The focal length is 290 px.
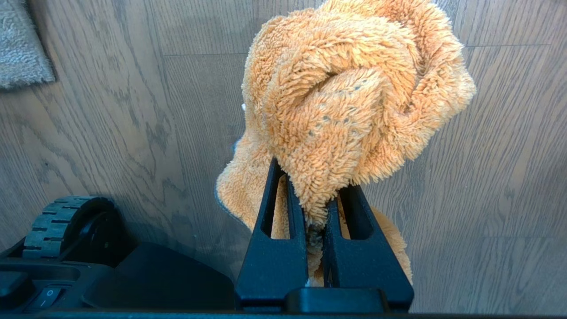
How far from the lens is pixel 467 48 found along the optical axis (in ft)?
1.225

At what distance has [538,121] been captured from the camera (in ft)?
1.331

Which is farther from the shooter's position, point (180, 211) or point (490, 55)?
point (180, 211)

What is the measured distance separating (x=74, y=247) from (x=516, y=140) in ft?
2.148

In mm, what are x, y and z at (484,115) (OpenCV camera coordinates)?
(296, -62, 411)

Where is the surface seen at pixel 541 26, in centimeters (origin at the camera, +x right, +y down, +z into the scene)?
(33.4, -16.9, 36.1)

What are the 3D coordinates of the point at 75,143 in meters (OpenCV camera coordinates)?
(-0.327, -0.022, 0.446)

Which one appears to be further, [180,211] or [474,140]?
[180,211]

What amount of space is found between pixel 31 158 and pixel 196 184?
0.271 meters

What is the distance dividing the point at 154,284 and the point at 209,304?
0.316 feet

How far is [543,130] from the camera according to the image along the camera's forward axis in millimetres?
409

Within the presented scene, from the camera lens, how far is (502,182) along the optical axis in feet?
1.459

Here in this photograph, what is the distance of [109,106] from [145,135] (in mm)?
65

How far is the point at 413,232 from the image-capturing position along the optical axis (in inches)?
19.67

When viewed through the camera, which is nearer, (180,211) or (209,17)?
(209,17)

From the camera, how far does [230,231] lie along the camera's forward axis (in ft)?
1.672

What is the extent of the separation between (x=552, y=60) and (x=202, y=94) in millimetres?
482

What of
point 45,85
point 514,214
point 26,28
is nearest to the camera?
point 26,28

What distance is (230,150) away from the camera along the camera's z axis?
443 mm

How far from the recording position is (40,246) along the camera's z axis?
0.366 m

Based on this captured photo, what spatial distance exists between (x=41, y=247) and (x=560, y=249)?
0.814 meters

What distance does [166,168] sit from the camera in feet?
1.507

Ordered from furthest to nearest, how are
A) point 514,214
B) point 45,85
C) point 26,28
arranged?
point 514,214, point 45,85, point 26,28
